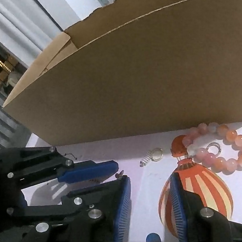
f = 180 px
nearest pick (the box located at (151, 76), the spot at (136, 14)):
The box located at (151, 76)
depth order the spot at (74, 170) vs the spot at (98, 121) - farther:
The spot at (98, 121)
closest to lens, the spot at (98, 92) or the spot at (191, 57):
The spot at (191, 57)
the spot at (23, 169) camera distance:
6.0 in
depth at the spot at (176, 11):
2.9 in
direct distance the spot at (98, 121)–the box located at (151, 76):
3.4 in
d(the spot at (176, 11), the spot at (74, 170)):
5.9 in
